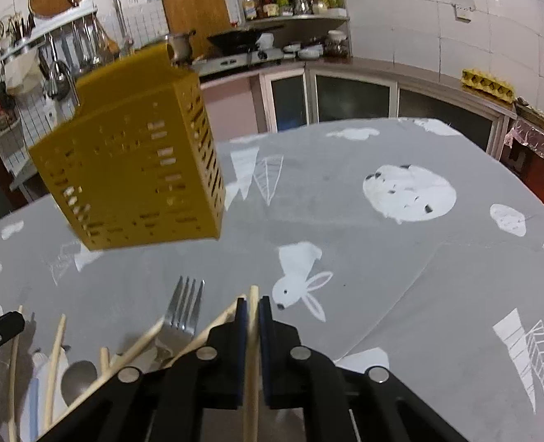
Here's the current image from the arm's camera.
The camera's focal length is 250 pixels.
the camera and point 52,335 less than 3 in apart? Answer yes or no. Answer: No
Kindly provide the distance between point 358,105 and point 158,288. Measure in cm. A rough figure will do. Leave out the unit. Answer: 129
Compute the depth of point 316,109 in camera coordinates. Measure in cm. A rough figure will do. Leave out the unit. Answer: 136
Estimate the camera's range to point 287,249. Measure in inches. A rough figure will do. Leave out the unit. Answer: 7
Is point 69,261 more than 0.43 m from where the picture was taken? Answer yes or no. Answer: No
